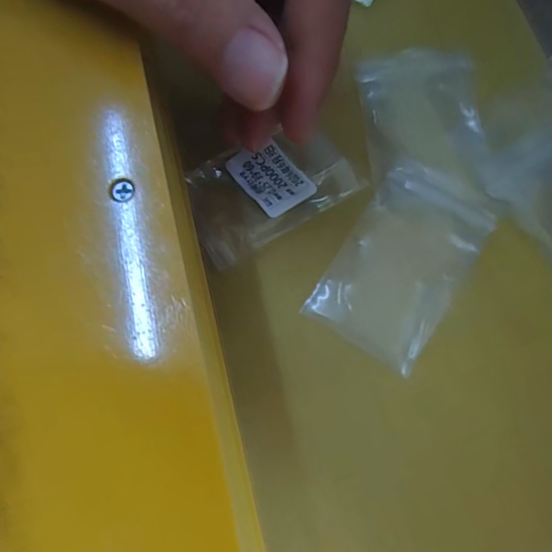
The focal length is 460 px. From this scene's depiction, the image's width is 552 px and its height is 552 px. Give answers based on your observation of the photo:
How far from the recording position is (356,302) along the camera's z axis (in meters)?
0.15

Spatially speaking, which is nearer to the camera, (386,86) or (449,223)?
(449,223)

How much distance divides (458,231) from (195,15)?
0.10 metres

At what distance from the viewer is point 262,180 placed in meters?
0.16

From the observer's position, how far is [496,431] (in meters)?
0.14

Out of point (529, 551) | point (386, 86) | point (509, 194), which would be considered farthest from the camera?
point (386, 86)

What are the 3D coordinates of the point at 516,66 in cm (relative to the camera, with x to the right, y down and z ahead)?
(9.3, -8.1, 18.0)

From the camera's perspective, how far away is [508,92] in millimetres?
174

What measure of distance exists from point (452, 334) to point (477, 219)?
3.9cm

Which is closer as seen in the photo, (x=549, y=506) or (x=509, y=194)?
(x=549, y=506)

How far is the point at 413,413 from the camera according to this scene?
139mm

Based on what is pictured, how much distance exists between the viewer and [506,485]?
0.13 meters

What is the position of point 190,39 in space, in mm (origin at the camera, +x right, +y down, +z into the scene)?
(-18, -50, 98)

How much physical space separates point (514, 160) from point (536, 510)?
0.11 m

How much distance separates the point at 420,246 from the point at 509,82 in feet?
0.27

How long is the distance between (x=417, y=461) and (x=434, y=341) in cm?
3.6

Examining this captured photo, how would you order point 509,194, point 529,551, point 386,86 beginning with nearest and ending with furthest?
point 529,551, point 509,194, point 386,86

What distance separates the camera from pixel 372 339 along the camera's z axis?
146 millimetres

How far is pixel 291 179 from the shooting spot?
16.2cm

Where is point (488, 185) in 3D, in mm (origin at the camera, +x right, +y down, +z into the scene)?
(71, -30, 154)

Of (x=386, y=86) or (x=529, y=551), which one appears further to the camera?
(x=386, y=86)

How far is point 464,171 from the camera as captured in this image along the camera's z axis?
158 millimetres

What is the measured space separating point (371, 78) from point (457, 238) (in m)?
0.07
